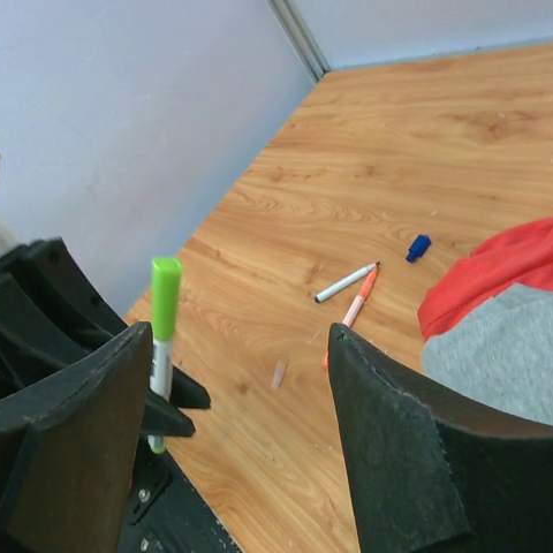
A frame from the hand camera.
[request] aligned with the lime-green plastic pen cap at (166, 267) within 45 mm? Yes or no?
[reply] Yes.
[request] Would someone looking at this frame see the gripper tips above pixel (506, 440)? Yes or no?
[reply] Yes.
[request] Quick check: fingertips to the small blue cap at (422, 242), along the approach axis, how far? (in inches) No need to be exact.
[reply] 10 in.
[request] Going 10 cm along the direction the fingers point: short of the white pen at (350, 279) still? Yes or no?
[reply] Yes.
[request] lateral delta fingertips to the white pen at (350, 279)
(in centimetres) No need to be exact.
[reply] Right: 13 cm.
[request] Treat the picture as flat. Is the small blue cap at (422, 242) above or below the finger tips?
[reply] Above.
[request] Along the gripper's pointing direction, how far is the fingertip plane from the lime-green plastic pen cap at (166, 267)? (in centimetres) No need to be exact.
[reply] 3 cm.
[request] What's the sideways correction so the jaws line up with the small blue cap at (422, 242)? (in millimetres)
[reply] Right: 203 mm.
